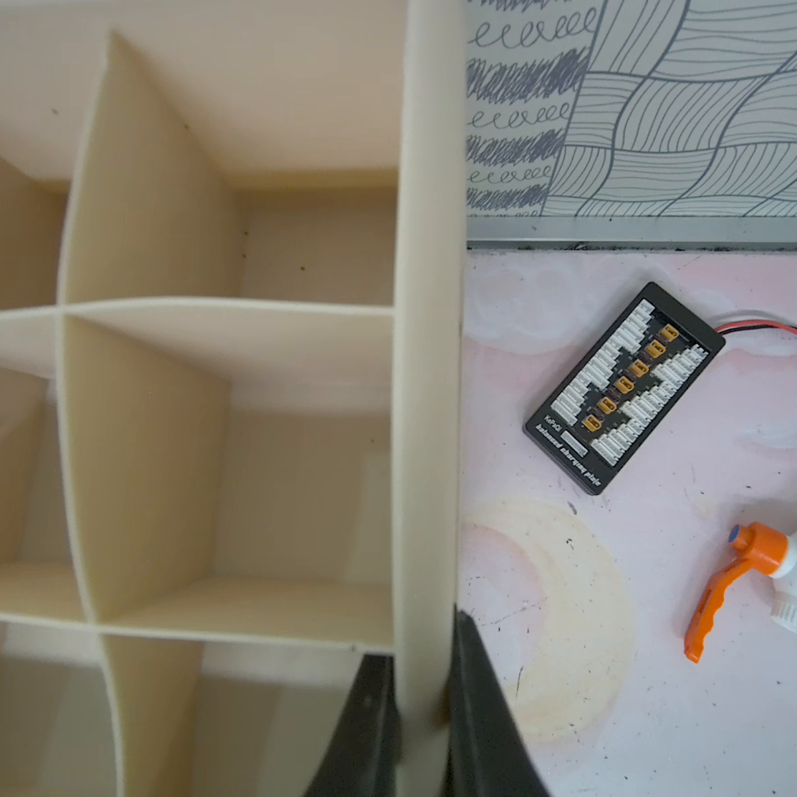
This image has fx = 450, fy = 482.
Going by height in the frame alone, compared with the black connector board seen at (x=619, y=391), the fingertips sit lower.
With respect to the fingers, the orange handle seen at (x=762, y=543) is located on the right.
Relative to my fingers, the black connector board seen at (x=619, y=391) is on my right.
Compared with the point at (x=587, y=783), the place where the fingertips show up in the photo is higher.
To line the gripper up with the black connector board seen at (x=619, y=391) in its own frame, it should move 0.145m to the right and 0.057m down.
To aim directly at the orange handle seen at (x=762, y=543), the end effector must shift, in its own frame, down.
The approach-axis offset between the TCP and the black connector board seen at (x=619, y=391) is 0.229m.
